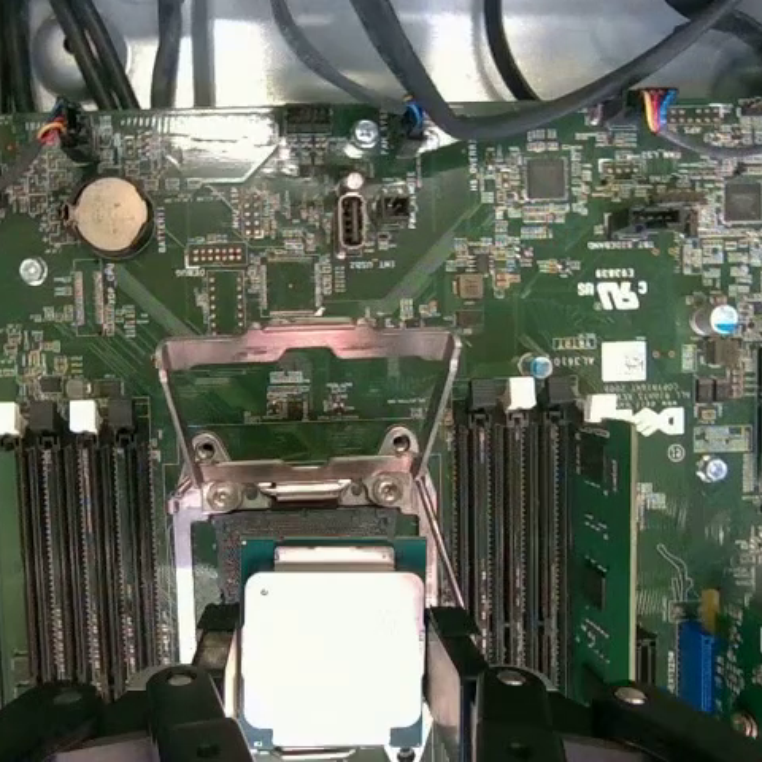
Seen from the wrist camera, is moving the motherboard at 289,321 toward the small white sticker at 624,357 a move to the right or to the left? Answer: Right
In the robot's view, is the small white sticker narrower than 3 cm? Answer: Yes
